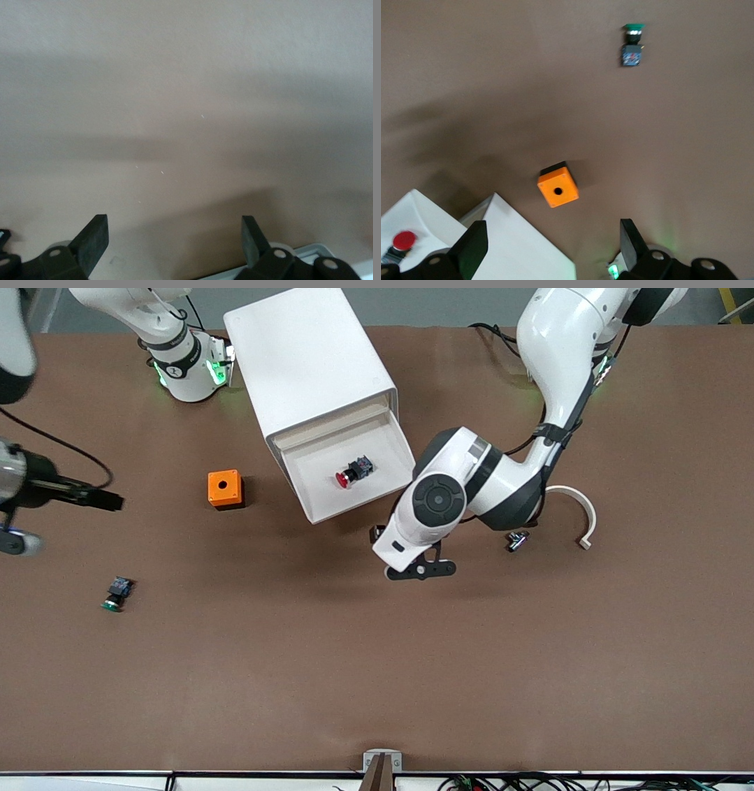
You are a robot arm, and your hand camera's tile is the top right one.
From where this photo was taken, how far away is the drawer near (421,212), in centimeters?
I'd estimate 43.3 centimeters.
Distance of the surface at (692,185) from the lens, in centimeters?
It's 60.9 centimeters away.
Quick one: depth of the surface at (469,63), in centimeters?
Looks like 48.6 centimeters.
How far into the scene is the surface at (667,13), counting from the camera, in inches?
Somewhere near 17.7 inches.
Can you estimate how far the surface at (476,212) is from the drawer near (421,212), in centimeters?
17.2 centimeters
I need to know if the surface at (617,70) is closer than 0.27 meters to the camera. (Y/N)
N
